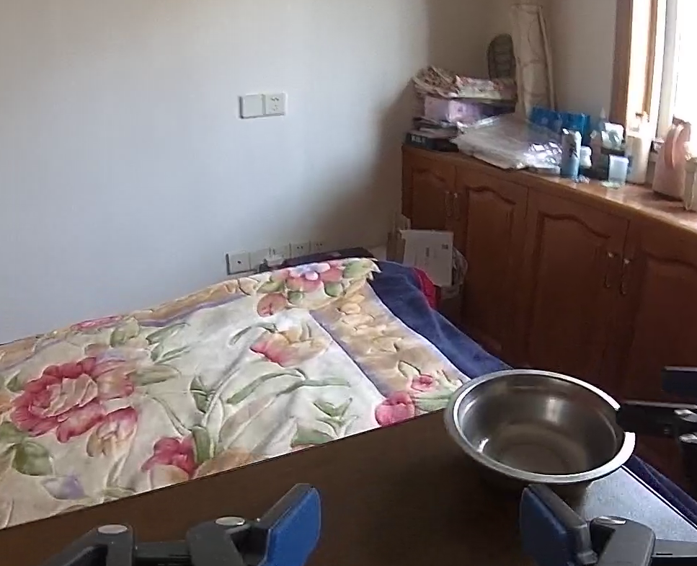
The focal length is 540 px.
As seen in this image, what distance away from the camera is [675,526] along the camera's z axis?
282mm

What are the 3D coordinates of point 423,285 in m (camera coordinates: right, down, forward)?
(0.191, 0.005, 1.375)

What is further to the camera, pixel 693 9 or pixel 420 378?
pixel 693 9

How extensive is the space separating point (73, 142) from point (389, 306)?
4.295 ft

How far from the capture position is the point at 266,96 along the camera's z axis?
194.4 centimetres

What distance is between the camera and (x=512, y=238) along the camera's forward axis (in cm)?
169.4

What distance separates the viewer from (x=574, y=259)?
144.6 cm

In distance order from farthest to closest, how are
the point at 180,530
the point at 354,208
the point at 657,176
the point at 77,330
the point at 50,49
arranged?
the point at 354,208, the point at 50,49, the point at 657,176, the point at 77,330, the point at 180,530

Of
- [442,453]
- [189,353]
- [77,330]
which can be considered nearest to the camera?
[442,453]

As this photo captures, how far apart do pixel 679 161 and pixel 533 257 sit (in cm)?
54.9

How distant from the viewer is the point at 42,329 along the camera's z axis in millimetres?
1834

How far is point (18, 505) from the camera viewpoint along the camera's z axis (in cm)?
66.6

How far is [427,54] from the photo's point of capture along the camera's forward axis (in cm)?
212.6

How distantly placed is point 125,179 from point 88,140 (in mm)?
208

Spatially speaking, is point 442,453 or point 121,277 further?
point 121,277

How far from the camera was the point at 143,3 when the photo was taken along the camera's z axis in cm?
163.4

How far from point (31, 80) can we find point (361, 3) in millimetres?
1260

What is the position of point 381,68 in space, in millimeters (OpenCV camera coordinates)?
(110, -883, 2077)

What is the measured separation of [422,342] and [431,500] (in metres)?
0.760

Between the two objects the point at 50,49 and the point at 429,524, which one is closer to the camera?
the point at 429,524

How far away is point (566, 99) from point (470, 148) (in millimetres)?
446

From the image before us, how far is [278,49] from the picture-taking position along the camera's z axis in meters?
1.898

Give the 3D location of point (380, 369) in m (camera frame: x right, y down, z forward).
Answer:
(0.059, 0.161, 0.998)
